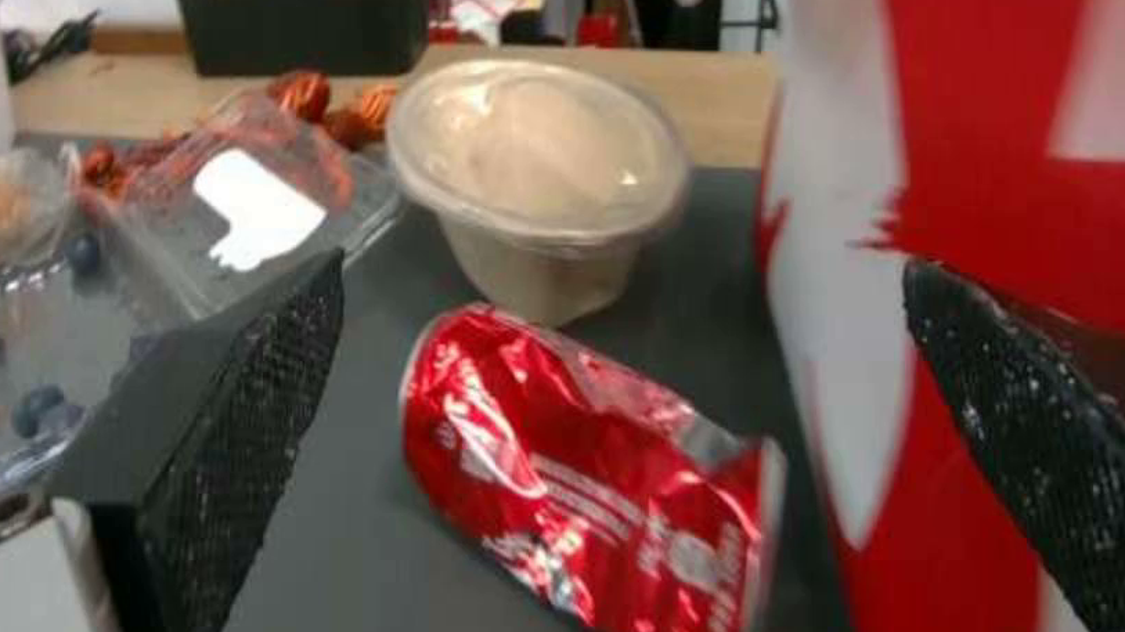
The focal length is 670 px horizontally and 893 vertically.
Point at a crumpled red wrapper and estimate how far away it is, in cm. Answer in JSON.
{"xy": [590, 476], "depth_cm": 22.7}
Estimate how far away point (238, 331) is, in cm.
9.4
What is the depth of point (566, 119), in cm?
41.2
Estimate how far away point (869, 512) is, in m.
0.19
